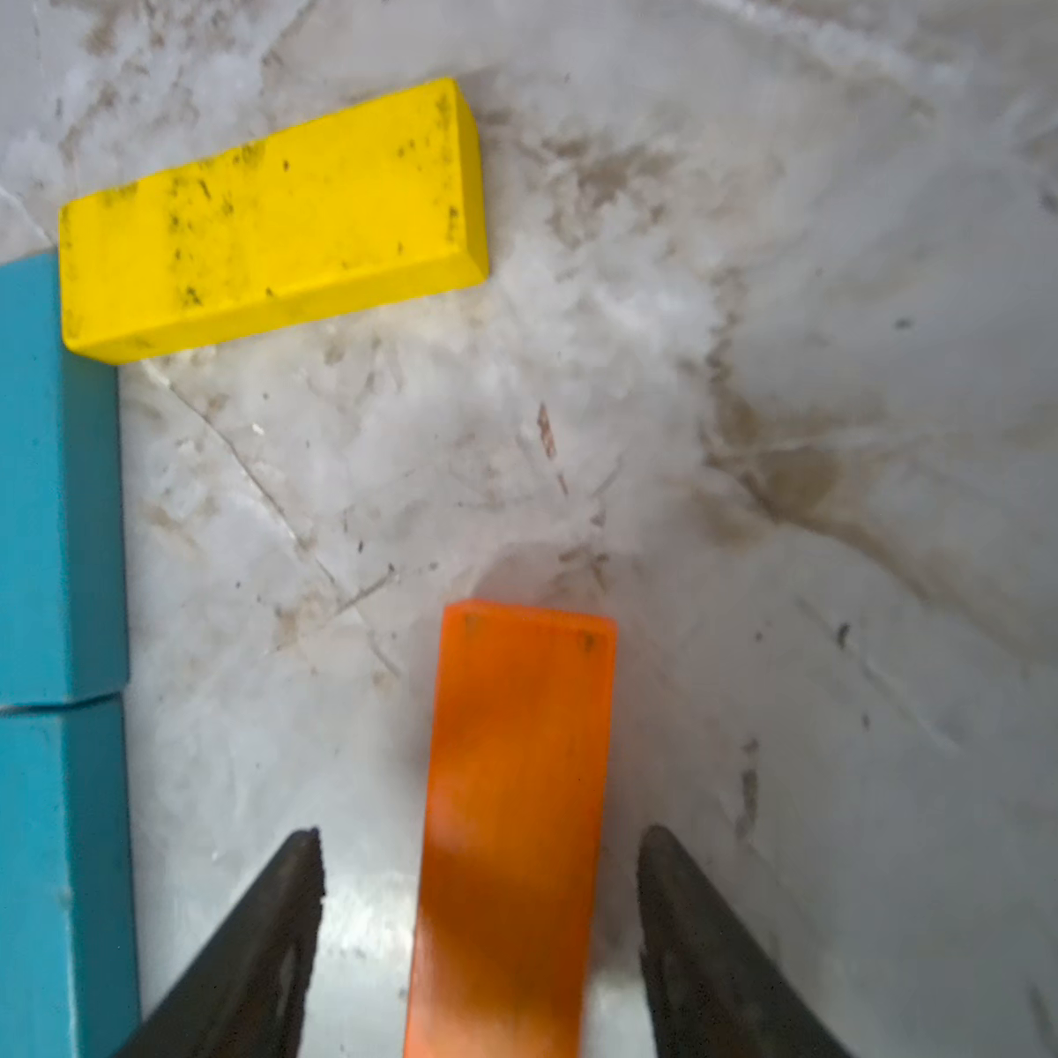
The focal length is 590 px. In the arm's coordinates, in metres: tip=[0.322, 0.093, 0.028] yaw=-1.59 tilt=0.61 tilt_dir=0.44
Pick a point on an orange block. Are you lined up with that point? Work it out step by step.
Orange block: at (520, 743)
Spot straight below the gripper: (485, 863)
Gap right in the picture ~ 0.006 m
Gap up in the picture ~ 0.018 m
Picture right, in the arm's axes = (cos(yaw), sin(yaw)) = (cos(-1.59), sin(-1.59)) = (-0.019, -1.000)
Picture up, in the arm's axes = (-sin(yaw), cos(yaw)) = (1.000, -0.019)
Move = gap right * picture right + gap up * picture up = 0.006 * (-0.019, -1.000) + 0.018 * (1.000, -0.019) = (0.018, -0.006) m
New position = tip + move = (0.322, 0.093) + (0.018, -0.006) = (0.340, 0.087) m
Distance to move = sqrt(0.018**2 + (-0.006)**2) = 0.019 m
Lined up (within 0.02 m)? 0.019 < 0.02, so yes
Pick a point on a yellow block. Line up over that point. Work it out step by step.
Yellow block: at (326, 222)
Spot straight below the gripper: (485, 863)
Gap right in the picture ~ -0.029 m
Gap up in the picture ~ 0.101 m
Picture right, in the arm's axes = (cos(yaw), sin(yaw)) = (cos(-1.59), sin(-1.59)) = (-0.019, -1.000)
Picture up, in the arm's axes = (-sin(yaw), cos(yaw)) = (1.000, -0.019)
Move = gap right * picture right + gap up * picture up = -0.029 * (-0.019, -1.000) + 0.101 * (1.000, -0.019) = (0.102, 0.027) m
New position = tip + move = (0.322, 0.093) + (0.102, 0.027) = (0.424, 0.120) m
Distance to move = sqrt(0.102**2 + 0.027**2) = 0.106 m
Lined up before the move (within 0.02 m)? 0.106 >= 0.02, so no
